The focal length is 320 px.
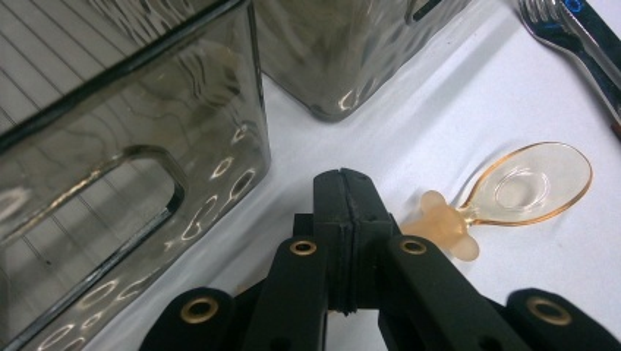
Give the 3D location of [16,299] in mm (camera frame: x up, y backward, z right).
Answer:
(-40, -103, -95)

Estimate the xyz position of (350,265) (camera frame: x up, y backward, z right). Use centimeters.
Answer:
(-2.2, -7.7, 1.0)

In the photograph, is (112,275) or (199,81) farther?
(112,275)

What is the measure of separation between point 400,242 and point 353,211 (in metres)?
0.014

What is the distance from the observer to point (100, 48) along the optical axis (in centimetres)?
14.6

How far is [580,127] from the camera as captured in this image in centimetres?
14.6

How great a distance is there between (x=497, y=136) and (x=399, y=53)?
5.8 centimetres

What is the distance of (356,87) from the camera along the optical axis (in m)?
0.126

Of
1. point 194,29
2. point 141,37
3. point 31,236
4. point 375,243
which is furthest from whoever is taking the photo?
point 141,37

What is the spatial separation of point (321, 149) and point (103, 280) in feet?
0.287

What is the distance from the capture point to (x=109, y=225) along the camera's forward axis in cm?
11.4

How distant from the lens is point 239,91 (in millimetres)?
75

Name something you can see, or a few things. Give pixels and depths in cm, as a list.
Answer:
- small amber plastic spoon (530, 183): 13.4 cm

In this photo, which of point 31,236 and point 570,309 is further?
point 31,236

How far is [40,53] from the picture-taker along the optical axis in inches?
5.63

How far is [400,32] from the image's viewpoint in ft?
0.394

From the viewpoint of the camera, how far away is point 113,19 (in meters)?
0.147

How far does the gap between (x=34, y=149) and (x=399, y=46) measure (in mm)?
123
